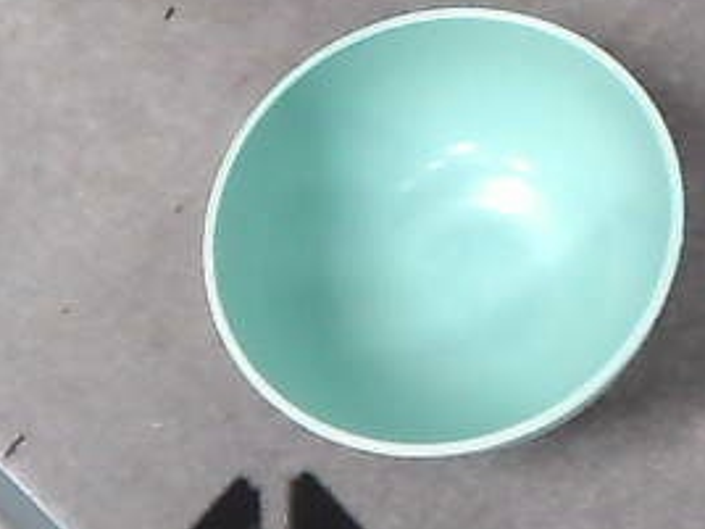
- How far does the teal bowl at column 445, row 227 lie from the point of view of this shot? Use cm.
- 35.3cm
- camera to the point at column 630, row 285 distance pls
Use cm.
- 31.0cm
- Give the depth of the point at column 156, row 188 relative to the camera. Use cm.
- 38.8cm
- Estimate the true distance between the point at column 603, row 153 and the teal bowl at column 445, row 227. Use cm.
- 5.1cm
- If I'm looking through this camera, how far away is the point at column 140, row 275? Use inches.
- 14.9in
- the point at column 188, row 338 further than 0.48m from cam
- No
